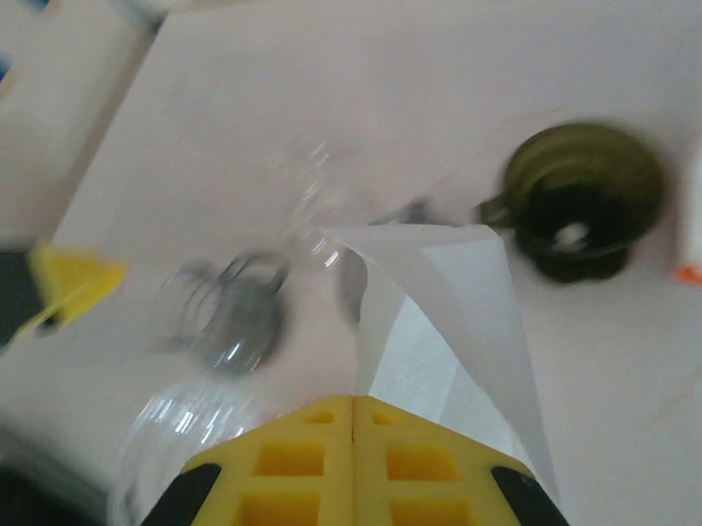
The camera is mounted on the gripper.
Depth to the spot at pixel (377,65), please. Use cm. Digits only. Answer: 52.2
Give me the range from the camera to the spot at pixel (72,31). Use cm. Digits only. Answer: 71.6
Which is closest to the camera between the spot at pixel (49,356) and the spot at pixel (545,223)? Answer: spot at pixel (545,223)
